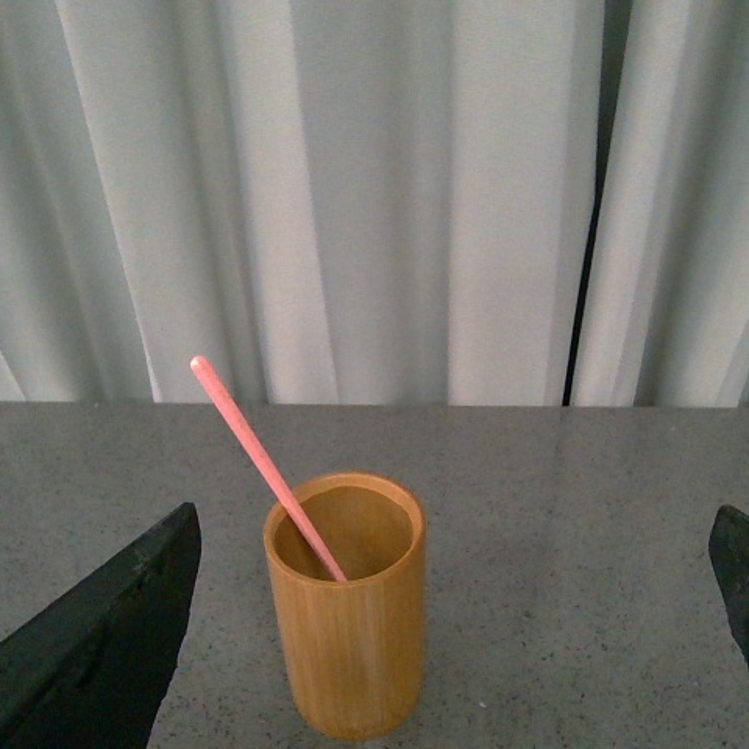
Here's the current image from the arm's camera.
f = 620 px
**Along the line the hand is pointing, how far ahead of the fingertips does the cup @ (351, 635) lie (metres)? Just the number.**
0.117

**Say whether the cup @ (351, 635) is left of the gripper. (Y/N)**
Y

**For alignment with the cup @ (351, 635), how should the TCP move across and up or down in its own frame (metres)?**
left: 0.028, down: 0.180

